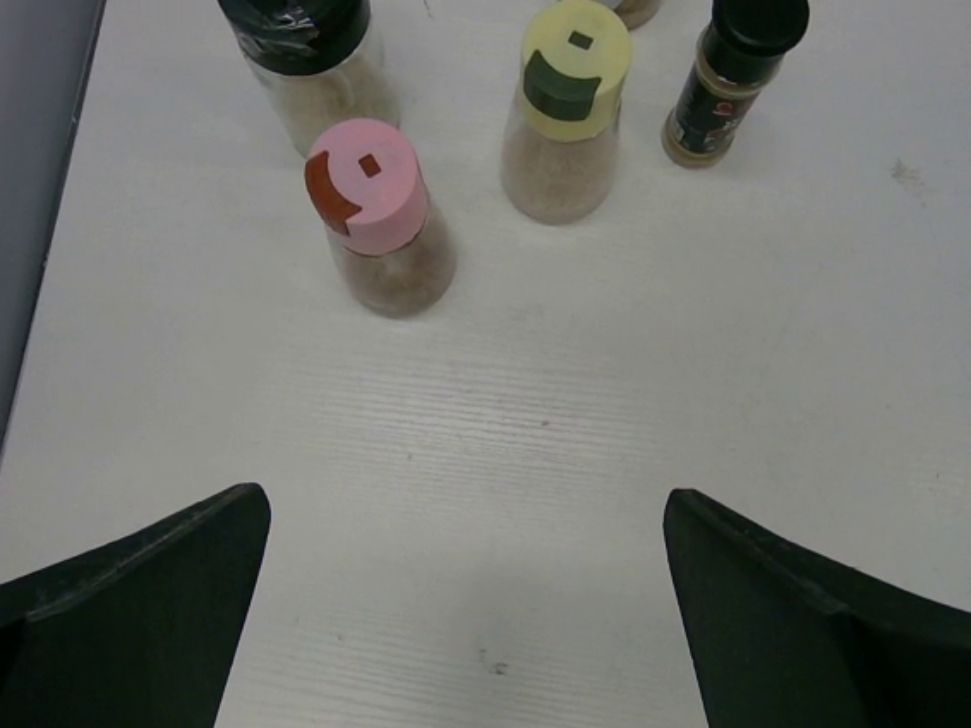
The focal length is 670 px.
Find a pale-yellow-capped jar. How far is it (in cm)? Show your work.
Pixel: (560, 153)
Edge pixels: (513, 103), (618, 118)
Apparent size = √((618 - 513)² + (118 - 103)²) = 106 px
Physical size ≈ 4.7 cm
Depth = focal length × physical size / apparent size = 670 × 4.7 / 106 = 29.7 cm
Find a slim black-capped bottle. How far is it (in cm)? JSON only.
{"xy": [743, 47], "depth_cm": 28.0}
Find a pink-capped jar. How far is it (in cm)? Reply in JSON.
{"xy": [388, 236], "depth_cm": 28.0}
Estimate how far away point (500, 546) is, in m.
0.35
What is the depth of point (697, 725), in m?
0.34
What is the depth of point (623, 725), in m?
0.34
